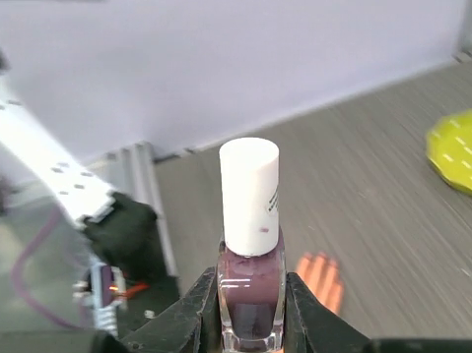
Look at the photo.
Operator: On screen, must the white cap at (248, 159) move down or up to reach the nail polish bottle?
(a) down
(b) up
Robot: (a)
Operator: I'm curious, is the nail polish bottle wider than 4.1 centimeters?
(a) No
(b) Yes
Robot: (a)
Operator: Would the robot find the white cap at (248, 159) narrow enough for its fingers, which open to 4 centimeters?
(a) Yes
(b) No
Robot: (a)
